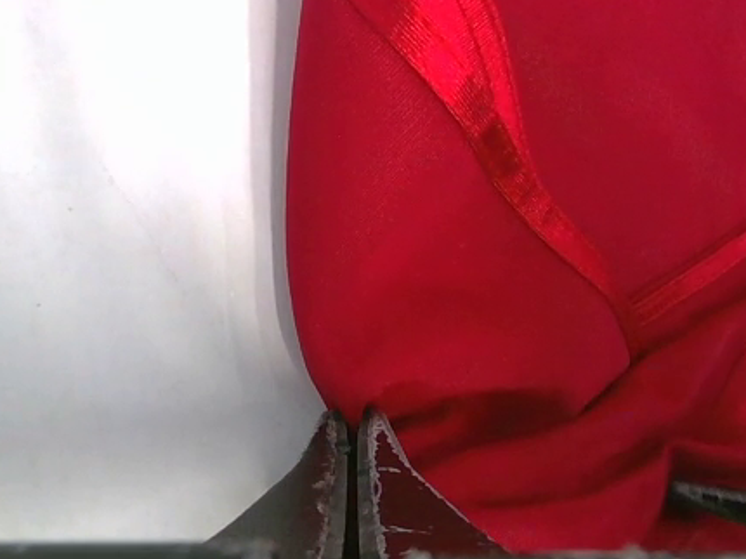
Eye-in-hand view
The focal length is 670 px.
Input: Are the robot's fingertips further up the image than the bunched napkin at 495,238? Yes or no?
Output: No.
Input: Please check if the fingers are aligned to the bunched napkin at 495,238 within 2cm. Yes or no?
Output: No
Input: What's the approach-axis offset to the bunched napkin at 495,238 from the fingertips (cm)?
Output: That'd be 3.0cm.
